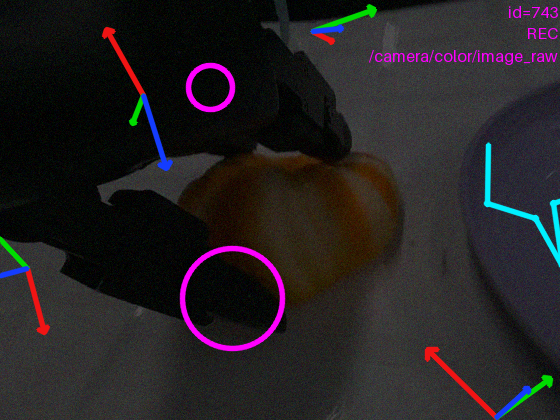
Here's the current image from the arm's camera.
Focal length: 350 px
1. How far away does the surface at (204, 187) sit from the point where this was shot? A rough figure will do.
The depth is 14 centimeters.
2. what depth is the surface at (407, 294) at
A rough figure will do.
Roughly 15 centimeters.
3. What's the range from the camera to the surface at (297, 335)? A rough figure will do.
15 centimeters, roughly.
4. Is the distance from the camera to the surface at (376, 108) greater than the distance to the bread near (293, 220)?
Yes
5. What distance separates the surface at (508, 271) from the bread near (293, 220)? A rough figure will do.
I get 8 centimeters.
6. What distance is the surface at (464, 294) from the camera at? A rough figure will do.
The camera is 14 centimeters from the surface at (464, 294).
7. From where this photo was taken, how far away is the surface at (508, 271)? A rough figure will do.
I'd say 13 centimeters.
